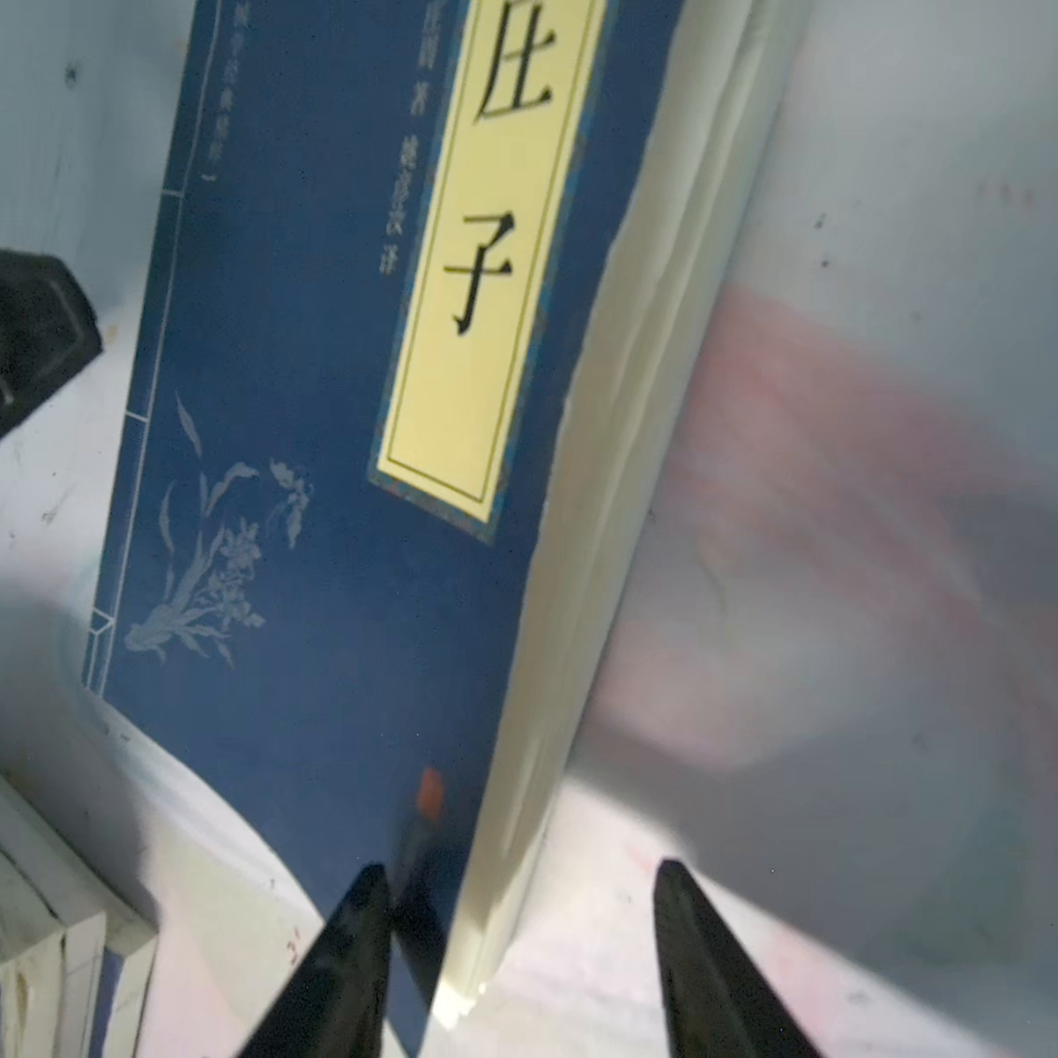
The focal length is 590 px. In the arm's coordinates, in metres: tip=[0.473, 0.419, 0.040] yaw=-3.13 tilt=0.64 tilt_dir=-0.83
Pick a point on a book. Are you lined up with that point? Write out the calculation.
Book: at (425, 317)
Spot straight below the gripper: (571, 825)
Gap right in the image ~ -0.020 m
Gap up in the image ~ 0.087 m
Image right, in the arm's axes = (cos(yaw), sin(yaw)) = (cos(-3.13), sin(-3.13)) = (-1.000, -0.012)
Image up, in the arm's axes = (-sin(yaw), cos(yaw)) = (0.012, -1.000)
Move = gap right * image right + gap up * image up = -0.020 * (-1.000, -0.012) + 0.087 * (0.012, -1.000) = (0.021, -0.087) m
New position = tip + move = (0.473, 0.419) + (0.021, -0.087) = (0.494, 0.332) m
Distance to move = sqrt(0.021**2 + (-0.087)**2) = 0.089 m
Lined up (within 0.02 m)? 0.089 >= 0.02, so no
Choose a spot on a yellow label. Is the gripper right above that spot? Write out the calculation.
Yellow label: at (531, 41)
Spot straight below the gripper: (571, 825)
Gap right in the image ~ 0.000 m
Gap up in the image ~ 0.123 m
Image right, in the arm's axes = (cos(yaw), sin(yaw)) = (cos(-3.13), sin(-3.13)) = (-1.000, -0.012)
Image up, in the arm's axes = (-sin(yaw), cos(yaw)) = (0.012, -1.000)
Move = gap right * image right + gap up * image up = 0.000 * (-1.000, -0.012) + 0.123 * (0.012, -1.000) = (0.001, -0.123) m
New position = tip + move = (0.473, 0.419) + (0.001, -0.123) = (0.474, 0.296) m
Distance to move = sqrt(0.001**2 + (-0.123)**2) = 0.123 m
Lined up (within 0.02 m)? 0.123 >= 0.02, so no
